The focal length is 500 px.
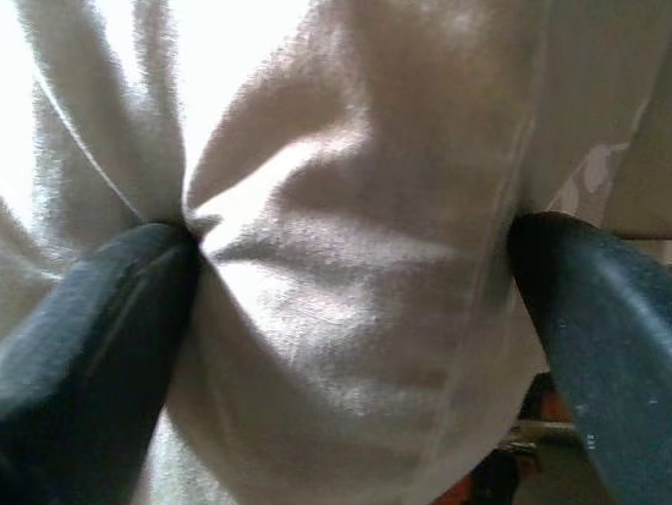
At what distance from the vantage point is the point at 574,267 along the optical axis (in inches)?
2.94

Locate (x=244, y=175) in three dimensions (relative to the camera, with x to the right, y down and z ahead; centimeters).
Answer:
(-1.4, -1.2, 7.7)

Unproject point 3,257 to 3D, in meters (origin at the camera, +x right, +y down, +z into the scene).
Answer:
(-0.061, 0.001, 0.091)

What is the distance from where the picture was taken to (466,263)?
7.9 centimetres

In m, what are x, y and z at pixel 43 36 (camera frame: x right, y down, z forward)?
(-0.044, -0.032, 0.073)

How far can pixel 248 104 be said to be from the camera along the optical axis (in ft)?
0.229

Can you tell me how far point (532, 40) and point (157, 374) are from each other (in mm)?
78

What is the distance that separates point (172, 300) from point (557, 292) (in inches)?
2.58

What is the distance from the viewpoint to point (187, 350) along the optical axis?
96mm

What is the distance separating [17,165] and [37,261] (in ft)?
0.060

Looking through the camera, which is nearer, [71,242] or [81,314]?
[81,314]

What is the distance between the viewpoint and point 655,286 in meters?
0.064

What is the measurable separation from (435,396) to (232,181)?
0.171 ft

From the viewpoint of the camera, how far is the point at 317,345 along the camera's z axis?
0.081 metres

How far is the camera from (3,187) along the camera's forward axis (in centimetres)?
8.6

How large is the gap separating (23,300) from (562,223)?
0.327 feet

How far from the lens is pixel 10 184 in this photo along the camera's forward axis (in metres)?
0.085

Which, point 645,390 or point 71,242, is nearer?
point 645,390

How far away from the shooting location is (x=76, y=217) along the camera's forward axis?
0.088 meters

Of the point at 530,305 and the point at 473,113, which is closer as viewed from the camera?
the point at 473,113

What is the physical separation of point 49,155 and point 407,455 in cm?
8.3
